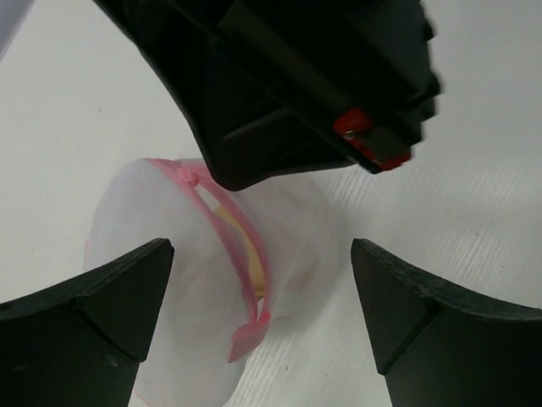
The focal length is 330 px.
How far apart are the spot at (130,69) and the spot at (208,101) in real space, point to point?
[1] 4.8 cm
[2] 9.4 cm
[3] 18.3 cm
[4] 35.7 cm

4

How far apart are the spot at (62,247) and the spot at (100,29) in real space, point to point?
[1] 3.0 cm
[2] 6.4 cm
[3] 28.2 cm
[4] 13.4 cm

3

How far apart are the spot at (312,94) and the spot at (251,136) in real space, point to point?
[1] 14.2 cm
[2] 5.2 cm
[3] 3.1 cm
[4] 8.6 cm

2

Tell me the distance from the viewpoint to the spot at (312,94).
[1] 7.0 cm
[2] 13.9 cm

1

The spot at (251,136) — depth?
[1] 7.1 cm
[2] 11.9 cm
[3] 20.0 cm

2

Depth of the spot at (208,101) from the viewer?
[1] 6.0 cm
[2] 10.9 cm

2

